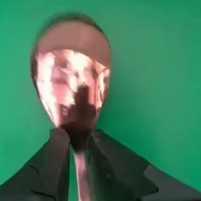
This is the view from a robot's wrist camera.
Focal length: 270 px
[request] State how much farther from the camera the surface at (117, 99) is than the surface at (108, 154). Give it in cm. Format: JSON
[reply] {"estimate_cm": 3.7}
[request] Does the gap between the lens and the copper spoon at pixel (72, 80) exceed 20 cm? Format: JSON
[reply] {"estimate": false}
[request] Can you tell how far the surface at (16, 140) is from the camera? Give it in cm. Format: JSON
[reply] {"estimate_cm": 11.9}
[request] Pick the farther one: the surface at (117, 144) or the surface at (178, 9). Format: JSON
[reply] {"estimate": "surface at (178, 9)"}
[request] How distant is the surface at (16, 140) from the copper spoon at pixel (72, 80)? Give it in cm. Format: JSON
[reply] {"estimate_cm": 4.2}
